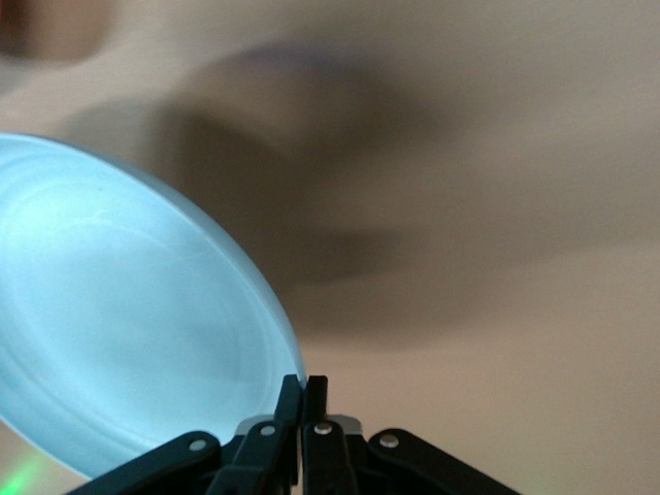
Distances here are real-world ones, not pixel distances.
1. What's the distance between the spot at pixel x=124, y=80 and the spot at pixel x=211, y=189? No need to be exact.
7cm
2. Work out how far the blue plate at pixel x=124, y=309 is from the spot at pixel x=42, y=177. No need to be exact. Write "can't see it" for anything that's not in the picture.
7cm
